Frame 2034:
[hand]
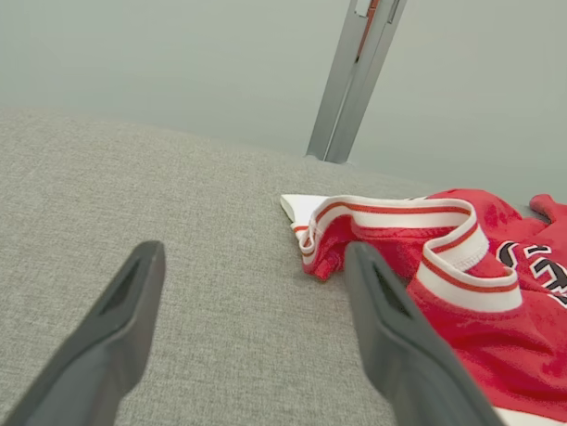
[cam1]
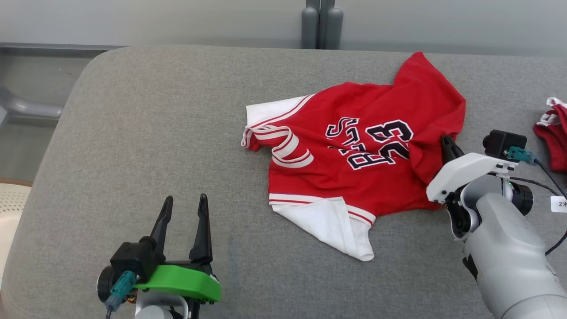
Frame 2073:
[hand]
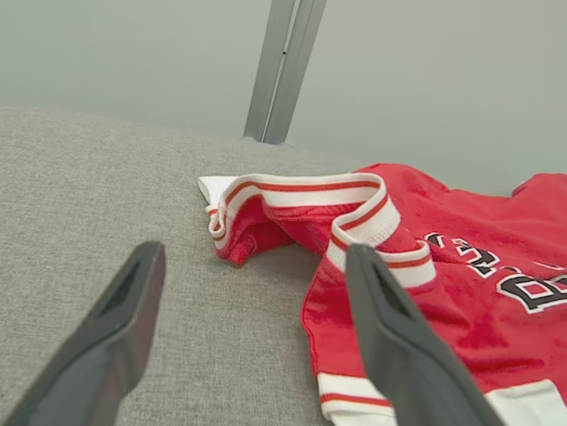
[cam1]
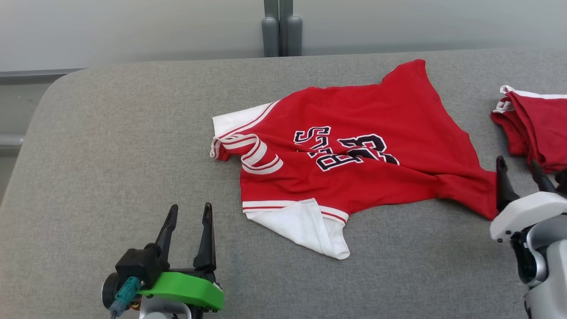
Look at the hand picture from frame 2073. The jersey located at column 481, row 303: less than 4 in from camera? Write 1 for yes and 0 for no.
0
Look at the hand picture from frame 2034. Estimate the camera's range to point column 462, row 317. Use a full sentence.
Point column 462, row 317 has a depth from the camera of 9.1 in.
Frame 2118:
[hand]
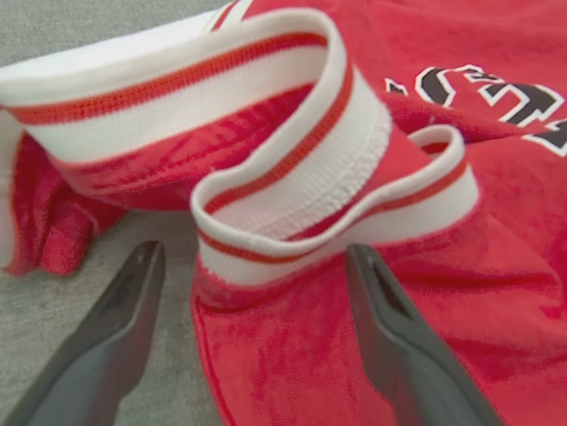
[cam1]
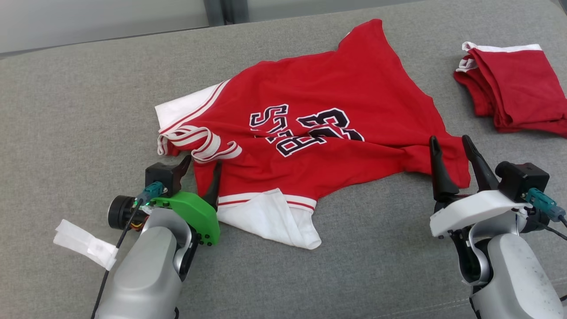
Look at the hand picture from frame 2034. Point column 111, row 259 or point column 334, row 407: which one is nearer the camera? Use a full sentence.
Between point column 111, row 259 and point column 334, row 407, the one that comes first in depth is point column 334, row 407.
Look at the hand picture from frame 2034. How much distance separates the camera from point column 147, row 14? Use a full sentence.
The z-distance from the camera to point column 147, row 14 is 26.1 in.
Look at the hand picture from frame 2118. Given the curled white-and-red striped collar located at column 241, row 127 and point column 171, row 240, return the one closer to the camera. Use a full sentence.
For the curled white-and-red striped collar located at column 241, row 127 versus point column 171, row 240, closer to the camera is the curled white-and-red striped collar located at column 241, row 127.
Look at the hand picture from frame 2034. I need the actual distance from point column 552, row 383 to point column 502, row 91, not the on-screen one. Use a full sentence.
Measured point to point, point column 552, row 383 and point column 502, row 91 are 23.7 in apart.
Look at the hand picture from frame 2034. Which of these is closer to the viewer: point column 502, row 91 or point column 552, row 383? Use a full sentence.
From the camera's viewpoint, the closer of point column 502, row 91 and point column 552, row 383 is point column 552, row 383.
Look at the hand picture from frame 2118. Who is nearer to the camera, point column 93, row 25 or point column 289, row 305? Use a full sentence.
Between point column 93, row 25 and point column 289, row 305, the one more in the foreground is point column 289, row 305.
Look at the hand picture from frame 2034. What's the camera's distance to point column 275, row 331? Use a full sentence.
Looking through the camera, point column 275, row 331 is about 9.4 in away.
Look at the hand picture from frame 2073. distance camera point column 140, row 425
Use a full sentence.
Point column 140, row 425 has a depth from the camera of 6.8 in.
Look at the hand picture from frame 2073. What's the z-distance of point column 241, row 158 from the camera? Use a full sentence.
Looking through the camera, point column 241, row 158 is about 15.4 in away.
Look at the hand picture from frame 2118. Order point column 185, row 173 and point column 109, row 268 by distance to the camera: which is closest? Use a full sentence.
Comparing how far point column 185, row 173 and point column 109, row 268 are from the camera, the nearer is point column 185, row 173.
